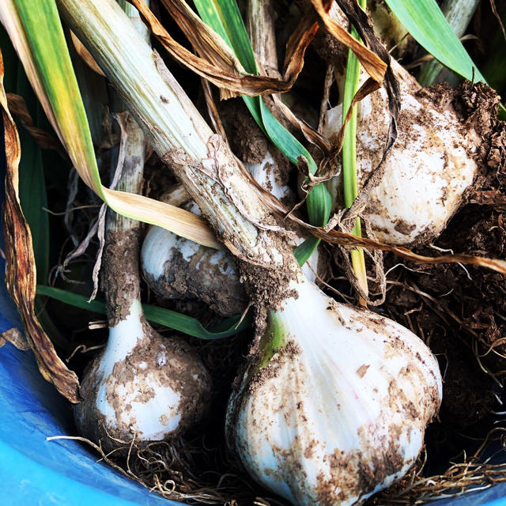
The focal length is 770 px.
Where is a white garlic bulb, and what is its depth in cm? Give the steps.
Position in the image: (410, 160)
Opposite edges: (331, 11), (429, 240)
Size in the image = √((429 − 331)² + (240 − 11)²) = 249 px
Actual size ≈ 8.3 cm
Depth = focal length × actual size / size in the image = 770 × 8.3 / 249 = 25.7 cm
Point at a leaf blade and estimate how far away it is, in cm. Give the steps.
Position in the image: (156, 315)
Opposite edges: (37, 292), (246, 327)
Size in the image = √((246 − 37)² + (327 − 292)²) = 212 px
Actual size ≈ 7.6 cm
Depth = focal length × actual size / size in the image = 770 × 7.6 / 212 = 27.6 cm
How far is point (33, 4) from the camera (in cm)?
22.4
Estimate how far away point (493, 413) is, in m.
0.275
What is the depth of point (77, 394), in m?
0.269
